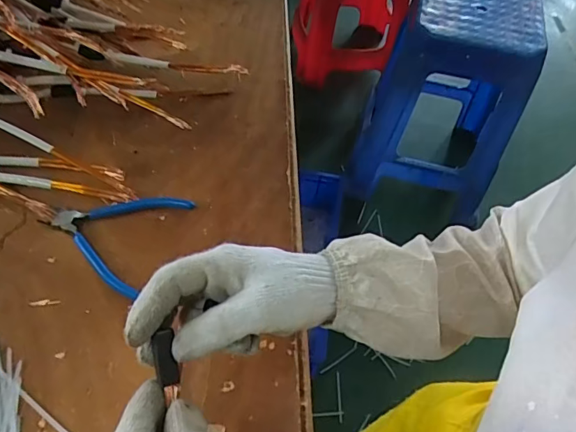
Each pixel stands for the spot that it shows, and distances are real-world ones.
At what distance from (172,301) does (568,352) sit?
0.223 m

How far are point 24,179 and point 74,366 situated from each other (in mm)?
208

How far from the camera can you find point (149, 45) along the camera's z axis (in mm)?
595

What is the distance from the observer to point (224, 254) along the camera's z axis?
324mm

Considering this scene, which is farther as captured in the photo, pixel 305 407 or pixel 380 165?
pixel 380 165

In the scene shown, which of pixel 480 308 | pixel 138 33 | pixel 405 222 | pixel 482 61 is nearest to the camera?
pixel 480 308

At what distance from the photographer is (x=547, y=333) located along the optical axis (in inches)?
10.50

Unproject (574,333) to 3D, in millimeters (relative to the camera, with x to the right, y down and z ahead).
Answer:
(145, 59, 247)

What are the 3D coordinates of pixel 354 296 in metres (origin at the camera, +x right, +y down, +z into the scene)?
(0.046, 0.056, 0.337)

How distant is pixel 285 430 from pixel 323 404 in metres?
0.754

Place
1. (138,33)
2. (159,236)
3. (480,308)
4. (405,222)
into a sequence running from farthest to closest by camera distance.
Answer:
(405,222)
(138,33)
(159,236)
(480,308)

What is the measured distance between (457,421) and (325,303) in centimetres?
22.4

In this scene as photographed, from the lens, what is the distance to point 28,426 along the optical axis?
37.8 centimetres

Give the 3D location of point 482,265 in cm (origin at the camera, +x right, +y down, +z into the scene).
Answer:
(15.8, 4.0, 39.6)

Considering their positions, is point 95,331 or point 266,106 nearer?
point 95,331

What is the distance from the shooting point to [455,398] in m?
0.486

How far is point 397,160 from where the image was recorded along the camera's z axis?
51.88 inches

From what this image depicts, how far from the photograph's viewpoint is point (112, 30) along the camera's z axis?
58.3 centimetres

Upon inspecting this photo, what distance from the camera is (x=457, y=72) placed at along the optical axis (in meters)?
1.110

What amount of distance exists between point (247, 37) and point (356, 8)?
4.185 feet

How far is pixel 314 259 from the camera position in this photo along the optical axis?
0.350 metres

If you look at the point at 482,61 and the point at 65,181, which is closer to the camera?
the point at 65,181

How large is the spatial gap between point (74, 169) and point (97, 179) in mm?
28
